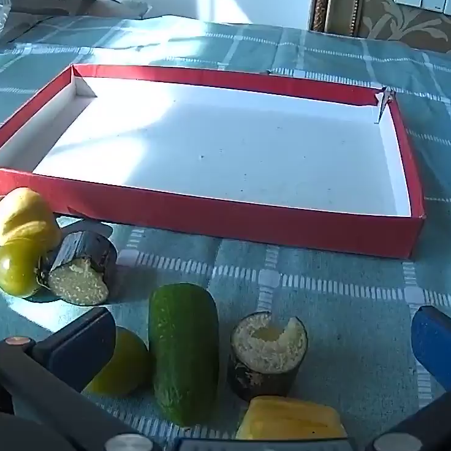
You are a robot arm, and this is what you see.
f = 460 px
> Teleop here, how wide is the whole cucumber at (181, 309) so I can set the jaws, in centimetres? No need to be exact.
Close to 3 centimetres.
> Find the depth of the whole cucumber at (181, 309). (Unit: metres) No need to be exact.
Maybe 0.21 metres.
